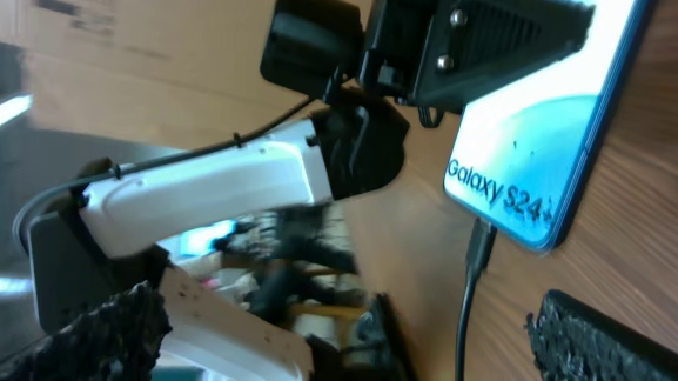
- Which way, and how far, should the hand shift sideways to be centered on the phone (meters)? No need to be exact.
- Right by 0.07 m.
- How far forward must the end effector still travel before its fingertips draw level with the phone (meters)? No need to be exact.
- 0.07 m.
